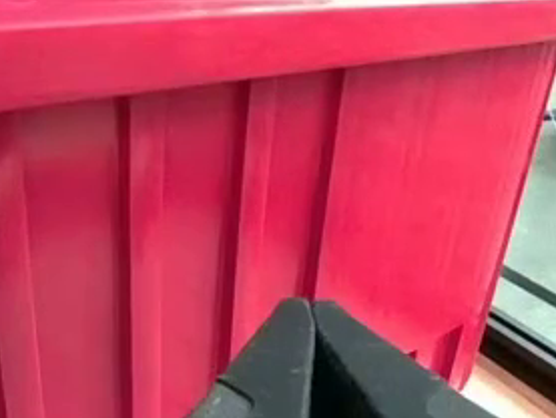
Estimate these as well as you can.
**Question:** Would you say the surface at (165, 280) sits under 6 centimeters away from the camera?
**Answer:** nope

**Question:** Looking at this photo, what's the depth of the surface at (175, 207) in centimeters? A rough figure will do.
**Answer:** 13 centimeters

**Question:** Is the gap between the camera and the surface at (348, 111) smaller than 30 centimeters?
**Answer:** yep

**Question:** Need depth of the surface at (336, 101) from the camera. I need it in centimeters. A rough figure will do.
**Answer:** 14 centimeters

**Question:** How far back from the lens is the surface at (532, 228) in centimeters? A rough figure will do.
**Answer:** 249 centimeters

